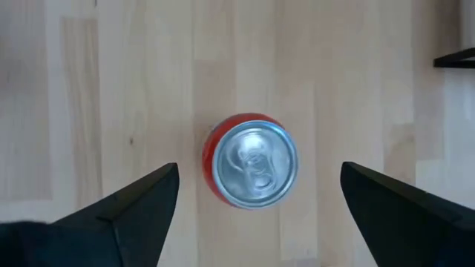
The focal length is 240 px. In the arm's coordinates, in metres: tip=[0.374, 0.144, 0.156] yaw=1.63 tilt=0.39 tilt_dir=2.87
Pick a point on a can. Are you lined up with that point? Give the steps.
Can: pixel (249, 159)
Spot straight below the gripper: (246, 163)
Gap right in the picture ≈ 0.002 m
Gap up in the picture ≈ 0.003 m
Picture right, in the arm's axes = (cos(yaw), sin(yaw)) = (cos(1.63), sin(1.63)) = (-0.059, 0.998)
Picture up, in the arm's axes = (-sin(yaw), cos(yaw)) = (-0.998, -0.059)
Move = gap right × picture right + gap up × picture up = 0.002 × (-0.059, 0.998) + 0.003 × (-0.998, -0.059) = (-0.003, 0.002) m
Goal = tip + move = (0.374, 0.144) + (-0.003, 0.002) = (0.371, 0.146) m
Length of the move = √((-0.003)² + 0.002²) = 0.004 m
Lined up (within 0.02 m)? 0.004 < 0.02, so yes
